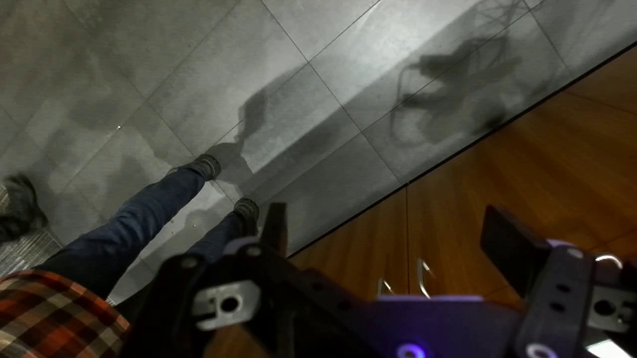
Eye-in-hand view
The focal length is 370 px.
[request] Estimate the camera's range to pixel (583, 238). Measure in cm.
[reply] 53 centimeters
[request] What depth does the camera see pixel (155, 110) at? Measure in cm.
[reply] 151 centimeters
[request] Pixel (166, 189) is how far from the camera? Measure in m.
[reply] 1.28 meters
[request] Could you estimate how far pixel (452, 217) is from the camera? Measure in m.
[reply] 0.87 meters
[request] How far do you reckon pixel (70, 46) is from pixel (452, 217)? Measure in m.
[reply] 1.59 meters
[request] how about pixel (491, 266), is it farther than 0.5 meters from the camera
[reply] Yep
